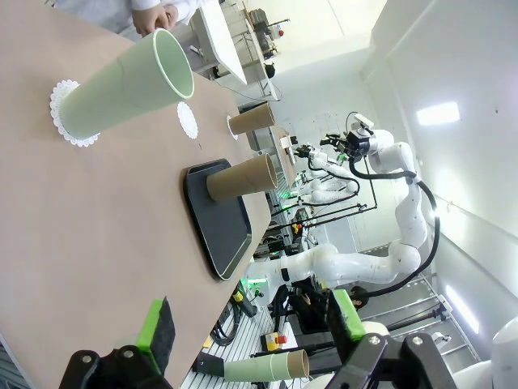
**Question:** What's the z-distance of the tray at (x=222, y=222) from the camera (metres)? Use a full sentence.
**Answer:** The distance between the lens and the tray at (x=222, y=222) is 0.775 m.

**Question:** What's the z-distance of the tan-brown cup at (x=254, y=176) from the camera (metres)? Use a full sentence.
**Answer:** The distance between the lens and the tan-brown cup at (x=254, y=176) is 0.648 m.

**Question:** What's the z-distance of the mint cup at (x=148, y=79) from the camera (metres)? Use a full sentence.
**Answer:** The distance between the lens and the mint cup at (x=148, y=79) is 0.258 m.

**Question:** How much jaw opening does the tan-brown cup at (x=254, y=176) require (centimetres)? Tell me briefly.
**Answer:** For the tan-brown cup at (x=254, y=176), the width is 6.9 cm.

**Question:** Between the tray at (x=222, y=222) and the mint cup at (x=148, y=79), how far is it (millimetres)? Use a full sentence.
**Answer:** The real-world distance between the mint cup at (x=148, y=79) and the tray at (x=222, y=222) is approximately 547 mm.

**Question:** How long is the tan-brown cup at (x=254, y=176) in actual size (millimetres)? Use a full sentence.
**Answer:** Lengthwise, the tan-brown cup at (x=254, y=176) comes in at around 160 mm.

